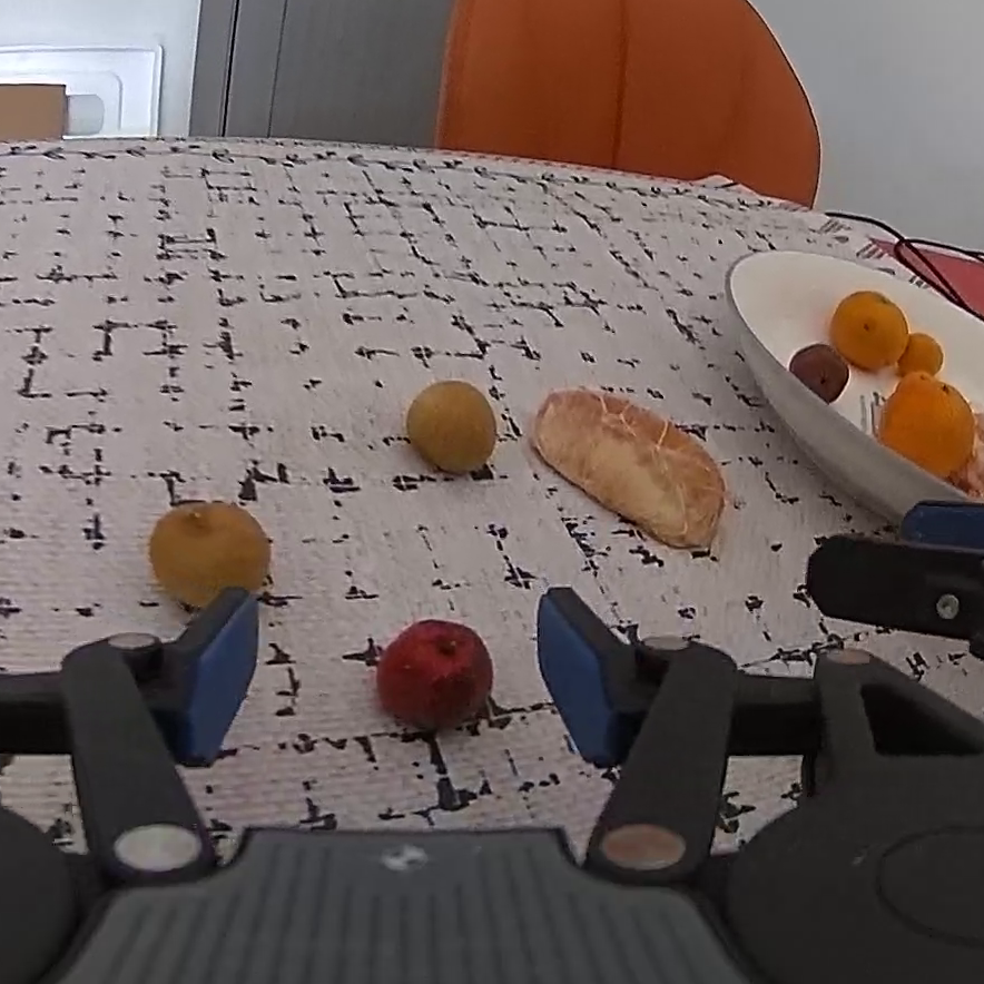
**Suppose someone exchanges the positions of the small brown fruit at <209, 548> and the small red fruit at <432, 678>; where would the small brown fruit at <209, 548> sit relative to the small red fruit at <432, 678> in the photo, left or right?**
right

**If this photo were mirrored left-to-right, would the small brown fruit at <209, 548> appear on the left or right of the small red fruit at <432, 678>?**
right

